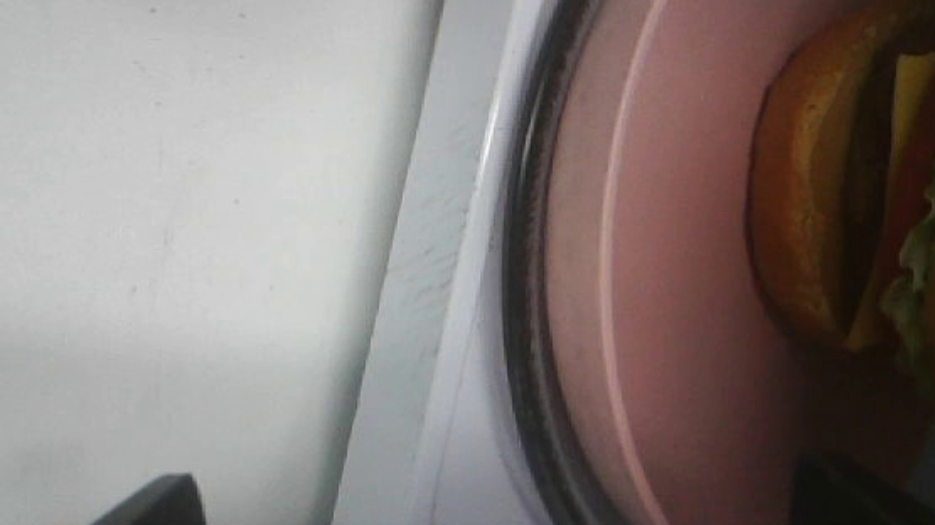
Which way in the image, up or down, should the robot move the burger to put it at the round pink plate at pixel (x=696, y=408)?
down

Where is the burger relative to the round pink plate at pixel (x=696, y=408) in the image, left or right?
right

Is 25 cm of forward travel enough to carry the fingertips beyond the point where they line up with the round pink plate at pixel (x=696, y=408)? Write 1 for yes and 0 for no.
1

